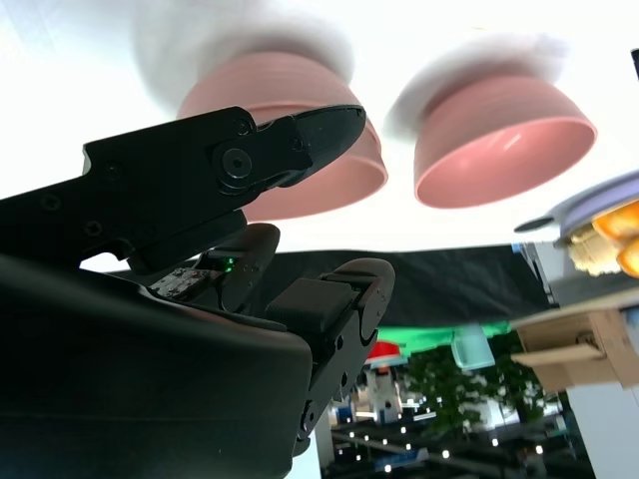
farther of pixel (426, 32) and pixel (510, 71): pixel (510, 71)
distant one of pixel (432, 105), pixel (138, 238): pixel (432, 105)
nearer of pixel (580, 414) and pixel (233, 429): pixel (233, 429)
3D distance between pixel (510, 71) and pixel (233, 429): 28.4 cm
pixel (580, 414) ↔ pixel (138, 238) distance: 257.7 cm
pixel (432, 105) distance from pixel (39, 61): 24.2 cm
